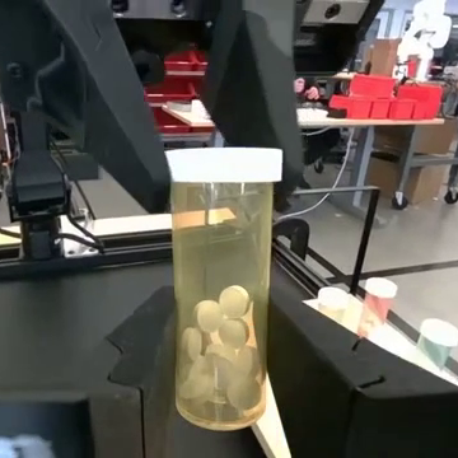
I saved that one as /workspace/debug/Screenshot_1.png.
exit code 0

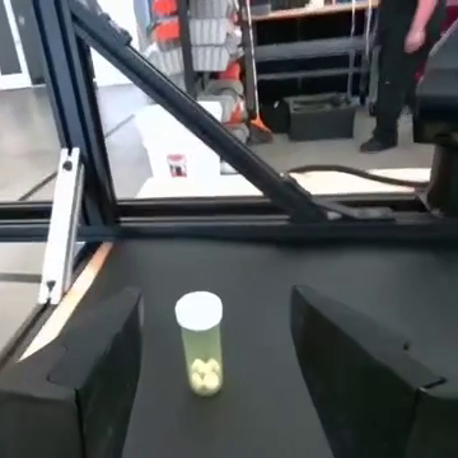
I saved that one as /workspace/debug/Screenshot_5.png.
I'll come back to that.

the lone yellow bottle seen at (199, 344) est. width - 2.2 cm
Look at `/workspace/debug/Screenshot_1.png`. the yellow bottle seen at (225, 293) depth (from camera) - 9.0 cm
